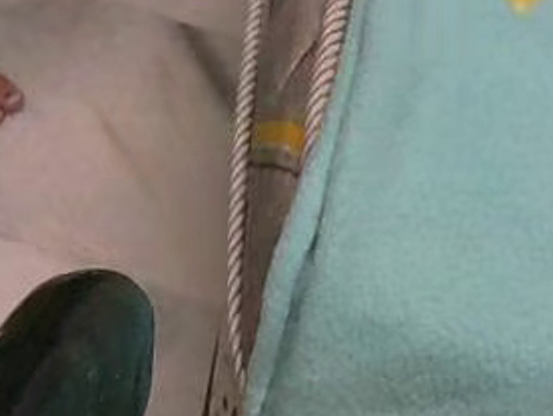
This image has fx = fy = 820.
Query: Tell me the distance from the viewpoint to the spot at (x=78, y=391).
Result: Around 77 millimeters.
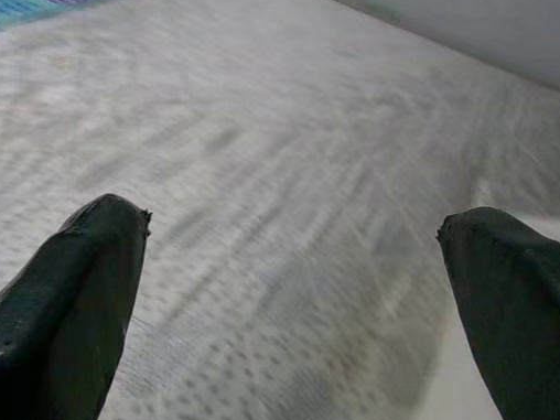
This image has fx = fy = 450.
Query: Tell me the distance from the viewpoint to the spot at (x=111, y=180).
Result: Around 599 millimeters.
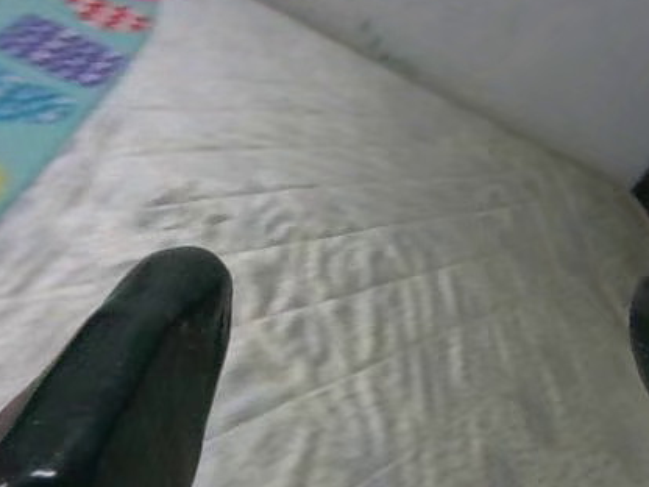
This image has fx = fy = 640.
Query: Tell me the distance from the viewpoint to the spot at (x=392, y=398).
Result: Around 651 millimeters.
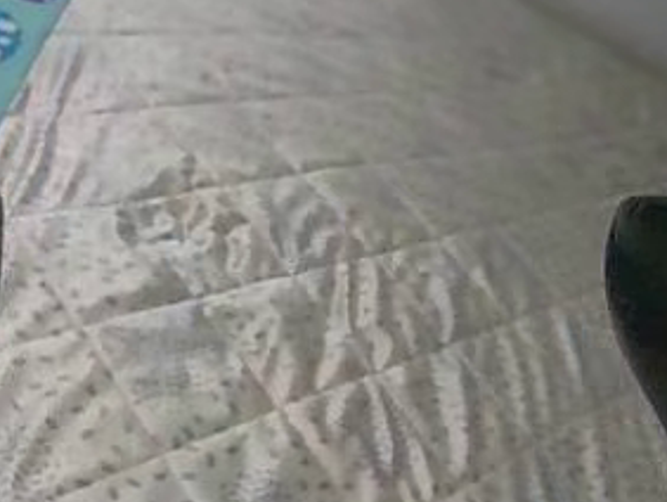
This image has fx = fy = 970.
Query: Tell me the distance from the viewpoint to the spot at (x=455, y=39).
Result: Around 1225 millimeters.
